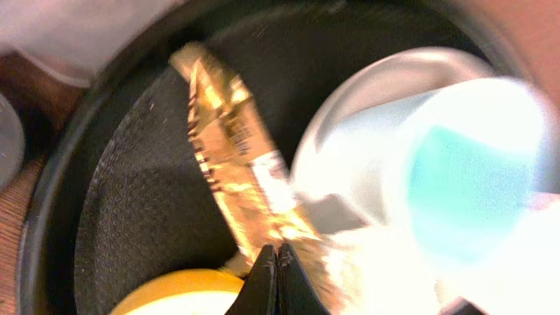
Advance the TCP 7.5 cm along its approach direction: would it remain short of the gold-brown foil wrapper? Reply YES or NO.
Answer: NO.
In this picture, the gold-brown foil wrapper is left of the gripper or right?
Answer: To grasp the gold-brown foil wrapper, the jaws have to slide left.
